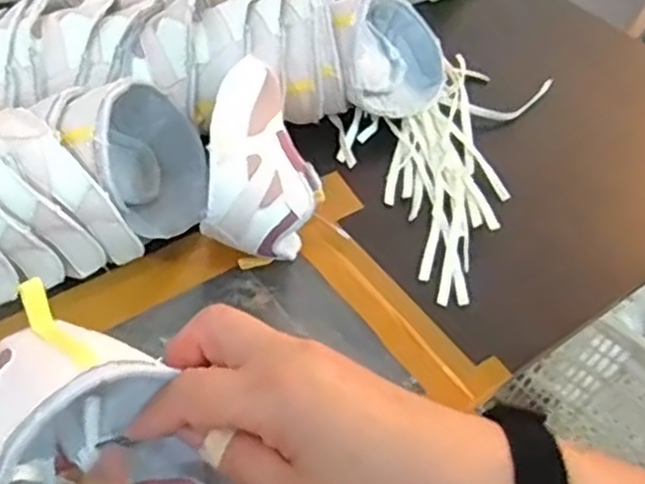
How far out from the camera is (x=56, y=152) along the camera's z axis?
0.411m

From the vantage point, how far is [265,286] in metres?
0.491

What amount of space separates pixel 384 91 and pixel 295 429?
0.394m

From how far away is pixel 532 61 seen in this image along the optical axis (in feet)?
2.452

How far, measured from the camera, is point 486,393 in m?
0.474

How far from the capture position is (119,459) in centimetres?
31.4

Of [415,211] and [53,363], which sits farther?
[415,211]

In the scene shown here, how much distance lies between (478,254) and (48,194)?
11.88 inches

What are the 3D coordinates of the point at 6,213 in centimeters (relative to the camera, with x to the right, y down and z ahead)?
(-18.5, -1.7, 39.7)

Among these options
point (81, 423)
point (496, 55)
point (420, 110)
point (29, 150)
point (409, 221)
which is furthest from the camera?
point (496, 55)

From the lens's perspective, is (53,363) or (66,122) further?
(66,122)

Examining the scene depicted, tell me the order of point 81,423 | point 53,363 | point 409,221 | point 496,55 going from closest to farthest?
point 53,363 < point 81,423 < point 409,221 < point 496,55

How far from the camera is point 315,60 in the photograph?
21.67 inches

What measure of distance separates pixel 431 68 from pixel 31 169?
0.372 metres

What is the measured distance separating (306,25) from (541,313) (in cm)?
26.8

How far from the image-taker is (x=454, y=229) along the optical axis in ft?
1.811

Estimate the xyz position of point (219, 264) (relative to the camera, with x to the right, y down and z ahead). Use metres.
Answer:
(-0.073, 0.015, 0.494)

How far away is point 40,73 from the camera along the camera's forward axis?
1.526 feet

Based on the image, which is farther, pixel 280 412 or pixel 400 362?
pixel 400 362

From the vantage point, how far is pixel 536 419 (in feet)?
1.054

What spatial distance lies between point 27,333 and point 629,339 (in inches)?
38.73

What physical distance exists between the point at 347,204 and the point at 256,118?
13.0cm

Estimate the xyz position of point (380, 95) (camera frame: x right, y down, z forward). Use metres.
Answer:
(0.047, -0.123, 0.610)
